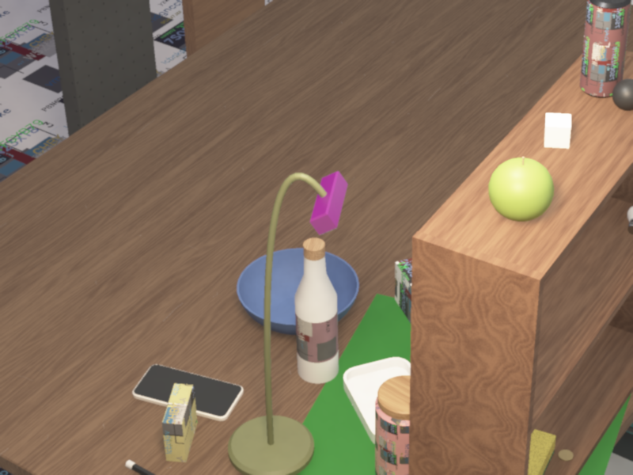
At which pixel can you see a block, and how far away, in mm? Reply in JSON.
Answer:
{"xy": [557, 130], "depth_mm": 1797}

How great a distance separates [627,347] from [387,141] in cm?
67.2

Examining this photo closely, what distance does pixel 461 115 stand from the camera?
274.9 cm

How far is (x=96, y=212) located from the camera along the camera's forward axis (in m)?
2.535

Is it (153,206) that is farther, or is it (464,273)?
(153,206)

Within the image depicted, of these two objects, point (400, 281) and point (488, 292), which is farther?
point (400, 281)

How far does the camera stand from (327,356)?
2.153 meters

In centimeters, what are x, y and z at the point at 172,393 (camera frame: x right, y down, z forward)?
(-19.9, 21.5, 206.2)

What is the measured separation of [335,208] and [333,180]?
45mm

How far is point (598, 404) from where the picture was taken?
6.927 feet

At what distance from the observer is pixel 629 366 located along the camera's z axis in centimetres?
217.3

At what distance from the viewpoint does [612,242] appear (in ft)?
6.673

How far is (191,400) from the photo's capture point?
2.066 m

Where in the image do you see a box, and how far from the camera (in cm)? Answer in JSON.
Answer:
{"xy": [180, 423], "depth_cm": 201.6}

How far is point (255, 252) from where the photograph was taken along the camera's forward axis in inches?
95.82

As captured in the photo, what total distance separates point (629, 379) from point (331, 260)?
0.492 metres

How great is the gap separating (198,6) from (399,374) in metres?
1.708

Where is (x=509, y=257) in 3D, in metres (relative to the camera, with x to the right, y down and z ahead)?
(0.211, 0.022, 1.641)

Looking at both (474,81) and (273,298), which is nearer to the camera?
(273,298)
